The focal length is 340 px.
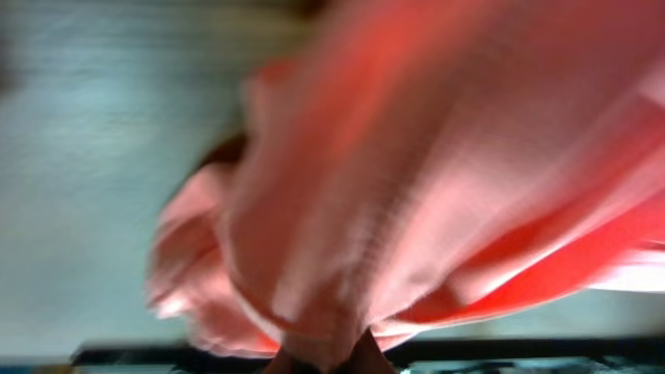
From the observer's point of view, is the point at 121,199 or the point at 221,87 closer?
the point at 221,87

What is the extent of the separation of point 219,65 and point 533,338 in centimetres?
41.2

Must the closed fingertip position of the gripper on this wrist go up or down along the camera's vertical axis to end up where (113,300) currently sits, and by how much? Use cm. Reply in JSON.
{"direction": "down", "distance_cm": 4.3}

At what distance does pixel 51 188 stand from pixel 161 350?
282 millimetres

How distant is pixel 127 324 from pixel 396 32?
314mm

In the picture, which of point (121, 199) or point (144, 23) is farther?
point (121, 199)

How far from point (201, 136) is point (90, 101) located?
0.096 ft

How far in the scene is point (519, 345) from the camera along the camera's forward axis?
368 mm

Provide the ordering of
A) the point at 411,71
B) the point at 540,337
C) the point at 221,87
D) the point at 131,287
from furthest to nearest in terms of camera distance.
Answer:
the point at 540,337
the point at 131,287
the point at 221,87
the point at 411,71

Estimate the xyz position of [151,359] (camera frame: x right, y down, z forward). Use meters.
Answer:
(-0.184, 0.173, 0.337)

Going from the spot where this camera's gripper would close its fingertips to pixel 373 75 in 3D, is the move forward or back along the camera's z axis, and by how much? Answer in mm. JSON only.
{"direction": "back", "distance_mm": 28}

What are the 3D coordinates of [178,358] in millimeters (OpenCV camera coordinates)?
(-156, 172, 335)

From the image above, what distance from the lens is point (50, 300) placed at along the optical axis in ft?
0.734

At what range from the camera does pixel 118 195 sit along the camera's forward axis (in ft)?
0.417

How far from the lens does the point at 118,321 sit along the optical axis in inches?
10.63

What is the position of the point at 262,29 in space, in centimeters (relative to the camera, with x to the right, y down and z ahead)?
(-1.6, -3.6, 7.6)

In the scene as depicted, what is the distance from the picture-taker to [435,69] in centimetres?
6.5

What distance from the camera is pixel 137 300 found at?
227 millimetres

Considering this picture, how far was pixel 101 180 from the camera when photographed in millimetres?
119

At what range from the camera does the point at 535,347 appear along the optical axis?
36.9cm

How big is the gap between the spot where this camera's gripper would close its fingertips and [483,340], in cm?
33.7

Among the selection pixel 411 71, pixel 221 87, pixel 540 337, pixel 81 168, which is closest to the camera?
pixel 411 71

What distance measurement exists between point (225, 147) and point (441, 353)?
0.355m

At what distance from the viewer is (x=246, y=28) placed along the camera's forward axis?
7.6 centimetres

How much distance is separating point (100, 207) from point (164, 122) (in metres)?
0.062

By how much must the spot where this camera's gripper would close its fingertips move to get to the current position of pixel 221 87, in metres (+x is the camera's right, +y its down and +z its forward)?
(-0.028, -0.060, -0.007)
